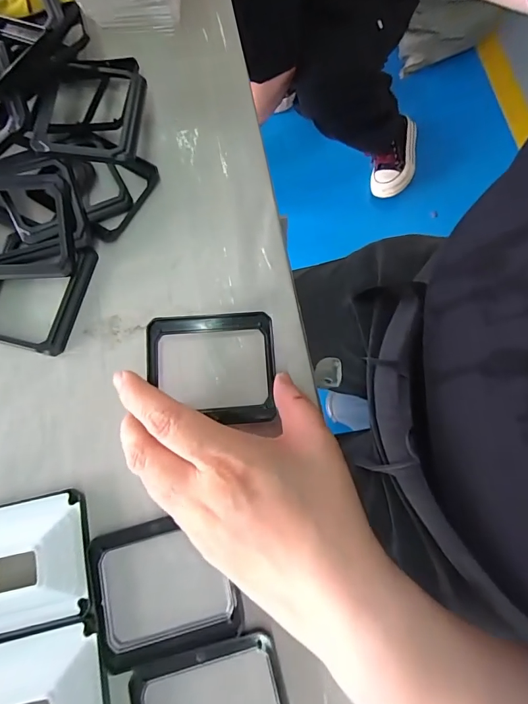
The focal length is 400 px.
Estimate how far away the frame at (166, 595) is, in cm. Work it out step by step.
Edges: (100, 636), (239, 594)
True size ≈ 8.4 cm
Size in pixels = √((239 - 100)² + (636 - 594)²) = 145 px
Distance from the camera = focal length × true size / size in pixels = 400 × 8.4 / 145 = 23.2 cm
